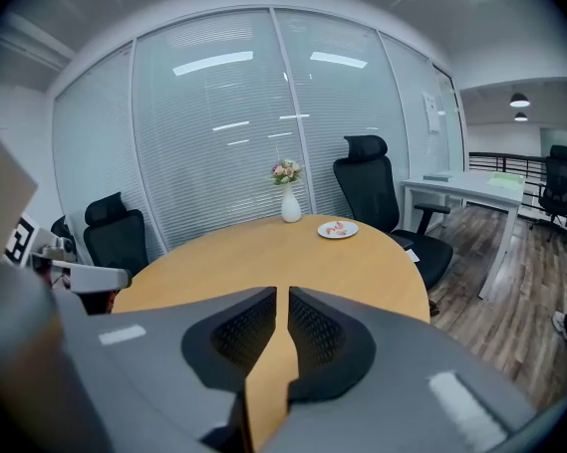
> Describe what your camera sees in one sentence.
My gripper is in front of a round wooden table holding a white vase of flowers and a white plate with some small pinkish items, in an office with black chairs and glass partitions with blinds.
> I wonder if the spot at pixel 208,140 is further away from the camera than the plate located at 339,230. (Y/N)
Y.
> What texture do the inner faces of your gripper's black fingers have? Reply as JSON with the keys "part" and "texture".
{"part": "inner faces of gripper fingers", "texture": "small raised bumps or dimples in a grid"}
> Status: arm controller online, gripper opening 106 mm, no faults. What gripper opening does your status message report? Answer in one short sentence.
The reported gripper opening is 106 mm.
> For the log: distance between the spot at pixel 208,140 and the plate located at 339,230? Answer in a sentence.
The vector from the spot at pixel 208,140 to the plate located at 339,230 has a length of 910 millimeters.
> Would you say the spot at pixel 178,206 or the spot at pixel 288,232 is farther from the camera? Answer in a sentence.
In terms of distance to the camera, between the spot at pixel 178,206 and the spot at pixel 288,232 the larger belongs to the spot at pixel 178,206.
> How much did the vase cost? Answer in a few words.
Can't tell from the photo.
